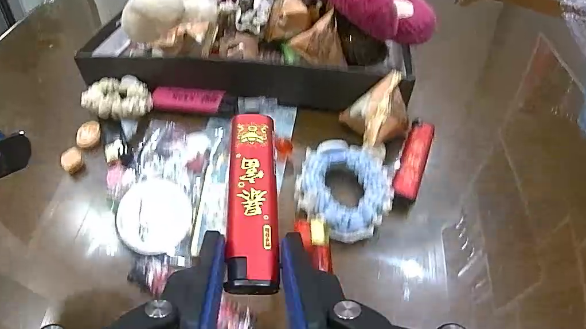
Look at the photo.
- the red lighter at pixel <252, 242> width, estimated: 0.018 metres
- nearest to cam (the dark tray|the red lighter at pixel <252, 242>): The red lighter
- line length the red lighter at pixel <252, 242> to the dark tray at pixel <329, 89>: 0.178 metres
